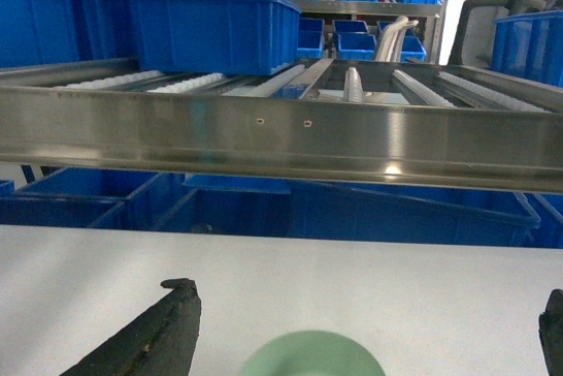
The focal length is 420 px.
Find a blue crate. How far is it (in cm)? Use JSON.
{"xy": [209, 35], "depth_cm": 92.4}
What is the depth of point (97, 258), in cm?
50.4
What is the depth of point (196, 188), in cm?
125.0
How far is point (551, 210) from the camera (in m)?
0.85
